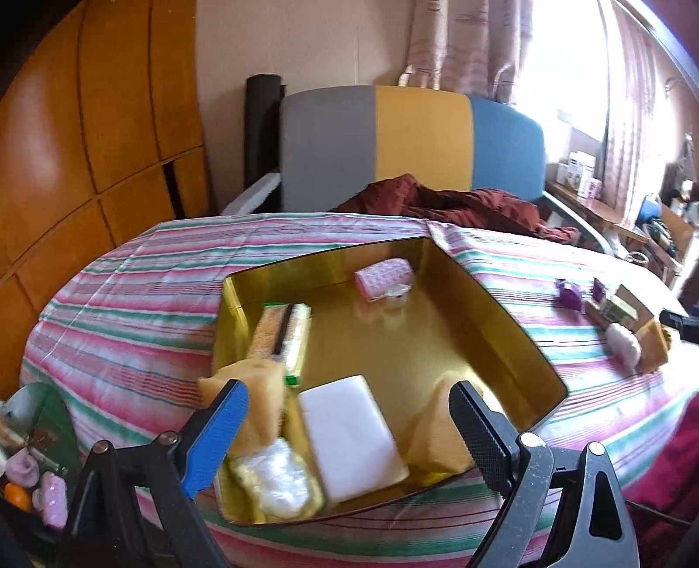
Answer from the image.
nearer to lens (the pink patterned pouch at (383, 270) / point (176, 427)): point (176, 427)
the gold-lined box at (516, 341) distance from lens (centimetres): 22.7
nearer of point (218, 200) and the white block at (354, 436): white block at (354, 436)
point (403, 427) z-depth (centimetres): 21.0
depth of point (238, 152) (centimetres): 113.7
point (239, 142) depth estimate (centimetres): 110.6
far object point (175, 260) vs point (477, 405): point (175, 260)
